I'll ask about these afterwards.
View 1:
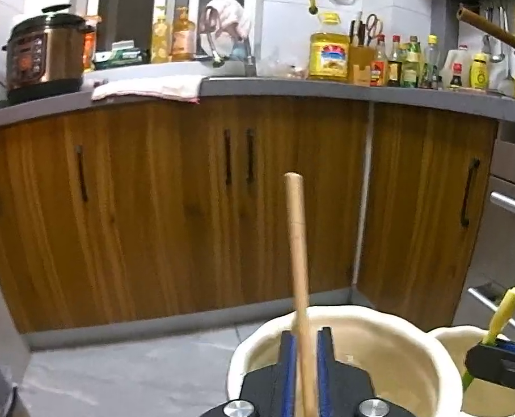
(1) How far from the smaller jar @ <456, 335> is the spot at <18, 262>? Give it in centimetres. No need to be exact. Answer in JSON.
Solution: {"estimate_cm": 109}
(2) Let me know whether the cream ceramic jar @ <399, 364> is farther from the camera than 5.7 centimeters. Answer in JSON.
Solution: {"estimate": true}
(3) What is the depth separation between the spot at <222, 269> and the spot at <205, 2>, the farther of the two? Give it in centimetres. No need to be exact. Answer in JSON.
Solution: {"estimate_cm": 36}
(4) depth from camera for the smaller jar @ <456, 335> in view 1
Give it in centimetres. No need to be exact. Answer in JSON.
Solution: {"estimate_cm": 17}
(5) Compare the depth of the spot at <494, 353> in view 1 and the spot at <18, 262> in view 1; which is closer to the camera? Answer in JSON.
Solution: {"estimate": "spot at <494, 353> in view 1"}
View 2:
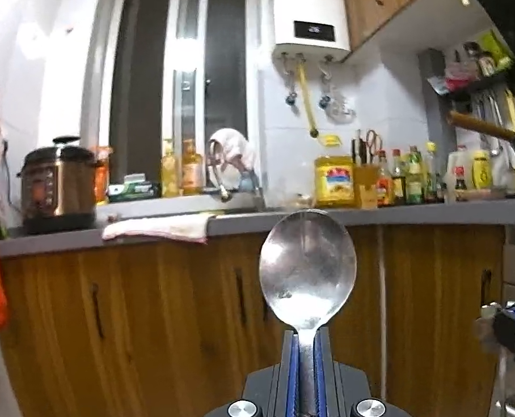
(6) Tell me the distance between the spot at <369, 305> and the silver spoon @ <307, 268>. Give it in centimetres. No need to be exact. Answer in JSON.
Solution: {"estimate_cm": 95}
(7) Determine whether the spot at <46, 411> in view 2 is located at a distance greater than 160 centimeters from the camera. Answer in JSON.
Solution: {"estimate": false}
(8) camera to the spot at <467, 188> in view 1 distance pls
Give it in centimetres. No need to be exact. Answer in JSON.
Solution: {"estimate_cm": 64}
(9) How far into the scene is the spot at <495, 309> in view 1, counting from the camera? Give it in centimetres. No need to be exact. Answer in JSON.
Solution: {"estimate_cm": 53}
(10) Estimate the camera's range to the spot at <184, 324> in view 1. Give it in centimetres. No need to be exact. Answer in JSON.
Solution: {"estimate_cm": 109}
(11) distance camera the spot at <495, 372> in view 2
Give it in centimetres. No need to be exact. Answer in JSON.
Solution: {"estimate_cm": 53}
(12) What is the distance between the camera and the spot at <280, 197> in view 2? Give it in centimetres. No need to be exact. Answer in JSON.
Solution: {"estimate_cm": 140}
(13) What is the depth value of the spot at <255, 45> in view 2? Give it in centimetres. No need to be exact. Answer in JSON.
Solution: {"estimate_cm": 170}
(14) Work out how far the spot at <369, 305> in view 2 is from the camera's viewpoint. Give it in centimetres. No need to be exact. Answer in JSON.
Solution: {"estimate_cm": 99}
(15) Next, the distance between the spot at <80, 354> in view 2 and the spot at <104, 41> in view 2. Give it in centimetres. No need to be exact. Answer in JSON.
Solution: {"estimate_cm": 147}
